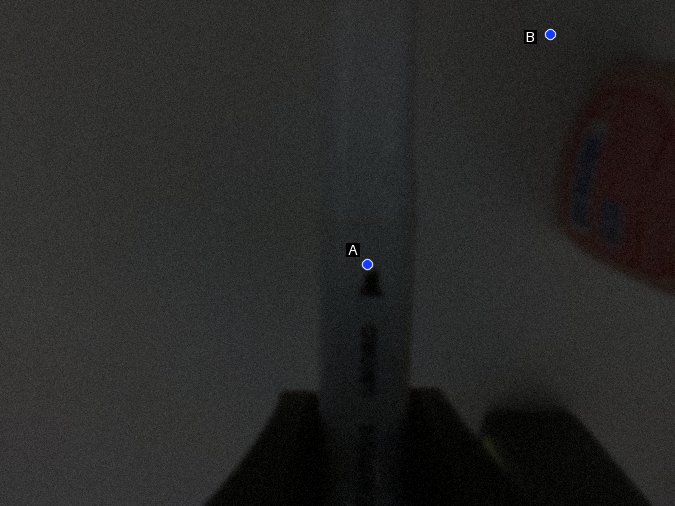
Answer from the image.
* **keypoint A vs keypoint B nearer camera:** Keypoint A.
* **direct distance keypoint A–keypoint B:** 11 cm.
